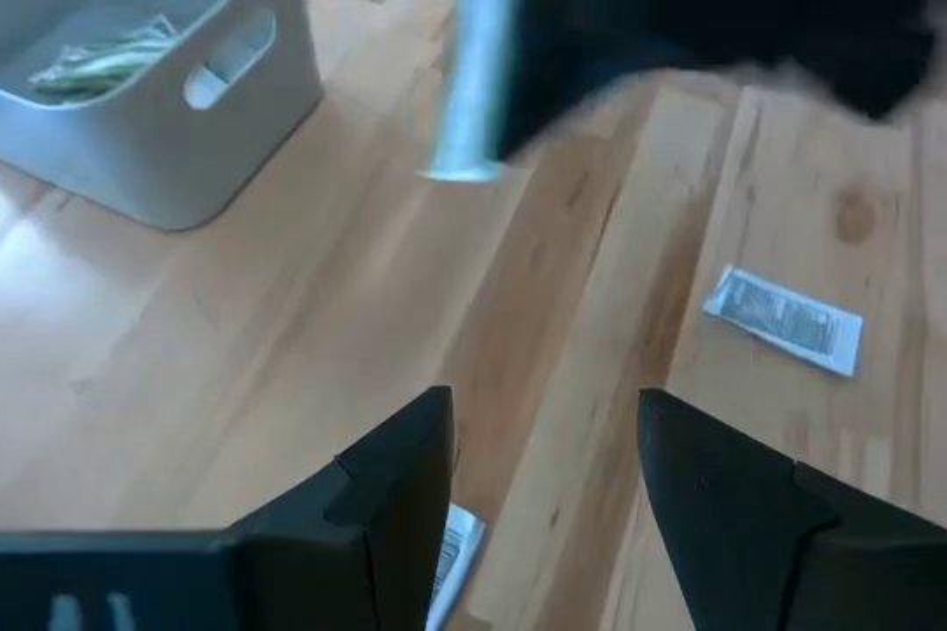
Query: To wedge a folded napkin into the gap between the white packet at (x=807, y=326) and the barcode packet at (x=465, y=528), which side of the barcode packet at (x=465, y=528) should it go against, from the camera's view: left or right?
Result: Right
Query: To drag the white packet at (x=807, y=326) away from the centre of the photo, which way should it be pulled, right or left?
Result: Right
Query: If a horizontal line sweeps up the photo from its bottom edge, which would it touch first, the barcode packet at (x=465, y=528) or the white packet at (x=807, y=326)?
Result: The barcode packet
